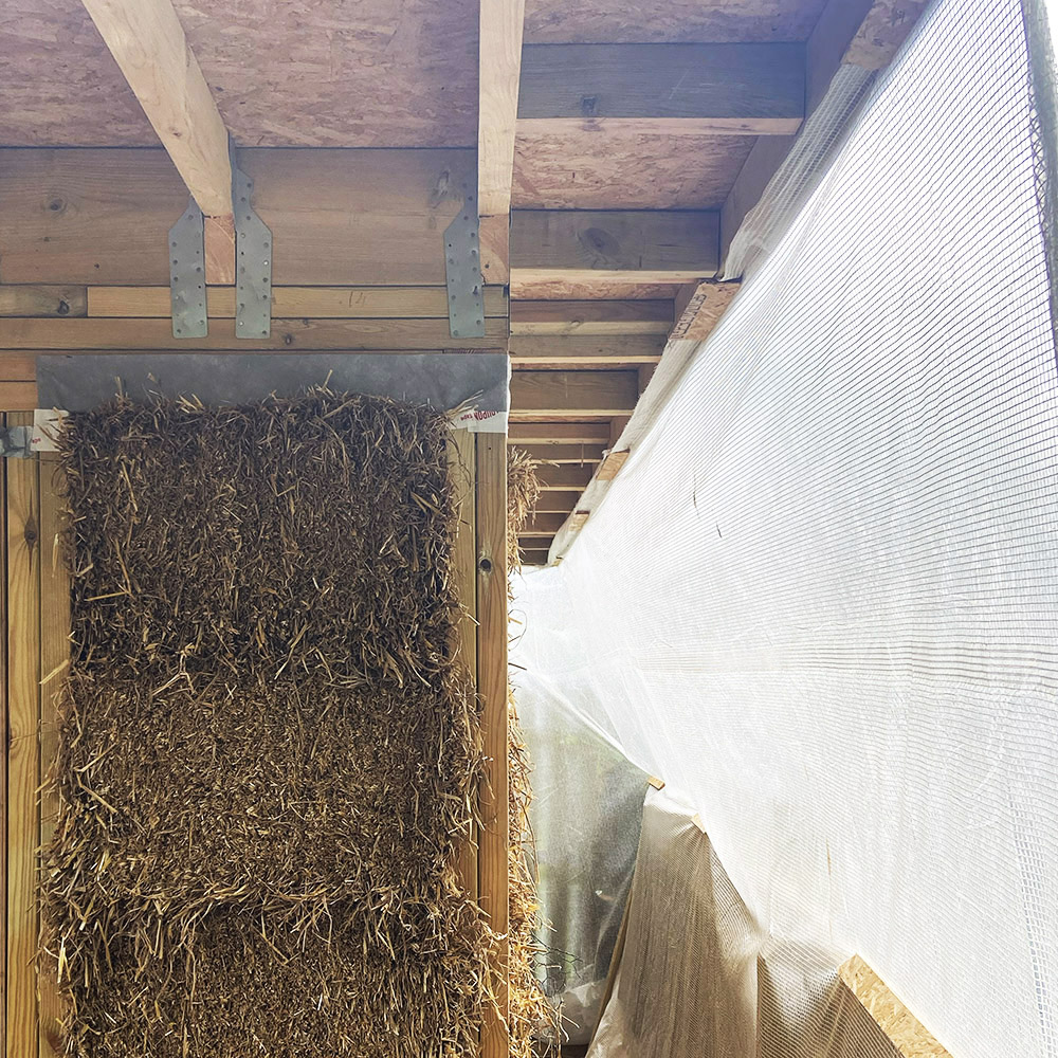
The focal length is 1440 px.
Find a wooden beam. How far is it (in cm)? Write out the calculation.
Position in the image: (284, 299)
Endpoints: (0, 299), (504, 304)
Apparent size = sqrt((504 - 0)^2 + (304 - 299)^2) = 504 px
Physical size: about 75.8 cm
Distance from the camera = focal length * physical size / apparent size = 1440 * 75.8 / 504 = 216.6 cm
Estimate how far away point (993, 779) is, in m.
1.600
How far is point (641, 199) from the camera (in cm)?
235.9
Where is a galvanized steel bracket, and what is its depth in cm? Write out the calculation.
Position in the image: (251, 262)
Endpoints: (234, 159), (257, 336)
Apparent size = sqrt((257 - 234)^2 + (336 - 159)^2) = 178 px
Physical size: about 26.9 cm
Distance from the camera = focal length * physical size / apparent size = 1440 * 26.9 / 178 = 217.6 cm
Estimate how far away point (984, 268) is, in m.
1.548
